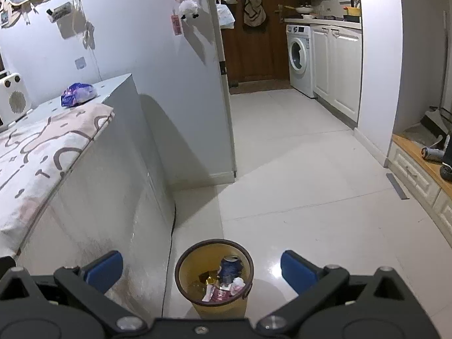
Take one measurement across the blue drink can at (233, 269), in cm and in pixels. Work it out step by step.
Physical span ≈ 7.3 cm
Edge pixels: (220, 267), (241, 271)
Span in the image = √((241 - 220)² + (271 - 267)²) = 21 px
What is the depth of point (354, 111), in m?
1.617
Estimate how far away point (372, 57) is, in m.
1.160
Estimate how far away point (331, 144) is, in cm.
162.2
